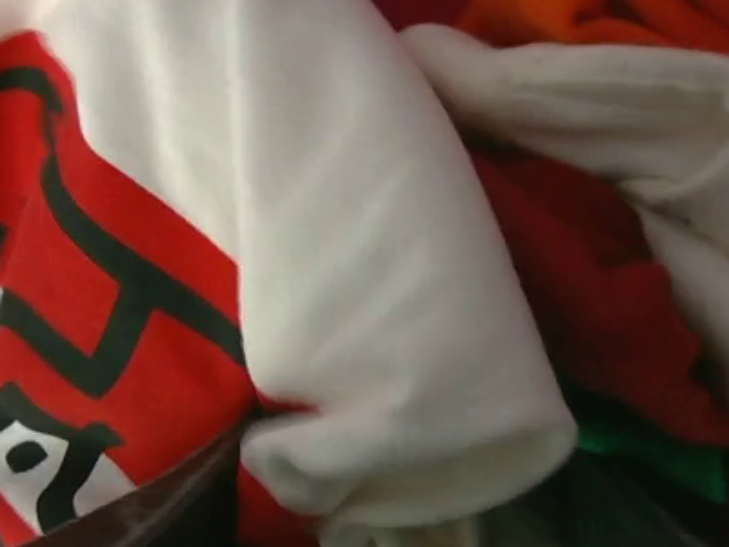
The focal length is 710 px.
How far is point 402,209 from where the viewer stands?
0.301 feet

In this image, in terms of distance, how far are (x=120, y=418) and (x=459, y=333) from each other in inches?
2.69

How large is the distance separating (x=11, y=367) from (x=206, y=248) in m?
0.05

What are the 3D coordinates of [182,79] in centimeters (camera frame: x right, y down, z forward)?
(-2.6, -2.8, 10.8)

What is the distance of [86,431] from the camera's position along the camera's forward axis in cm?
13.1

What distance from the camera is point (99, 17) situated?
0.11m

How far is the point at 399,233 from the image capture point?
9.2 centimetres

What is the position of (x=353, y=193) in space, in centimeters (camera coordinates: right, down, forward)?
(-0.1, -1.0, 9.4)

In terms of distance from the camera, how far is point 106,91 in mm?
115

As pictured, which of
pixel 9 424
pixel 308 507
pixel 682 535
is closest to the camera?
pixel 682 535

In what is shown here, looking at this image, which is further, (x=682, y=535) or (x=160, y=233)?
(x=160, y=233)

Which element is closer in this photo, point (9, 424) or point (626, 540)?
point (626, 540)

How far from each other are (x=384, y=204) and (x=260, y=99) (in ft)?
0.07

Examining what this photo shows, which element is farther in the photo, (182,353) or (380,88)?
(182,353)

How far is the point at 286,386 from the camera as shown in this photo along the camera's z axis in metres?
0.10

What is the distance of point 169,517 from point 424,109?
62 mm

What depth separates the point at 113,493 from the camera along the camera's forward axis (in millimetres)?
130

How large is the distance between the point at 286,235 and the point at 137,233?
3.3 cm

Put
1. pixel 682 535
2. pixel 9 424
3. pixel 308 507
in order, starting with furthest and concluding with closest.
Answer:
pixel 9 424, pixel 308 507, pixel 682 535

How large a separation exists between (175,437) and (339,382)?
0.04m

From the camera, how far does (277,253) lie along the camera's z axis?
98 mm

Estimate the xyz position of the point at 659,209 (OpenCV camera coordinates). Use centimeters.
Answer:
(4.0, -0.9, 9.5)

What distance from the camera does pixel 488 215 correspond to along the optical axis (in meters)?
0.09
